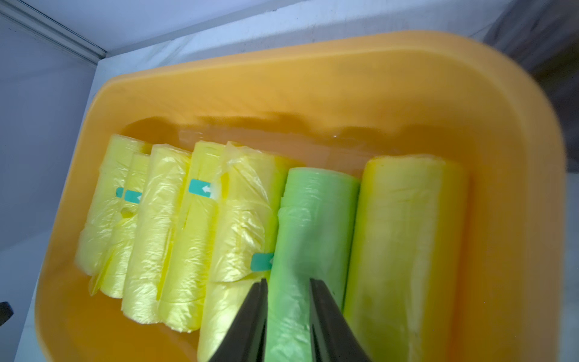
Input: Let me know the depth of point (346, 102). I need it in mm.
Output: 129 mm
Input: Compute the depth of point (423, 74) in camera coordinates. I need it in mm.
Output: 92 mm
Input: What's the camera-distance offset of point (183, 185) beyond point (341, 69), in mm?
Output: 58 mm
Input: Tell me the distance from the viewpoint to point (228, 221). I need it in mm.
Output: 127 mm
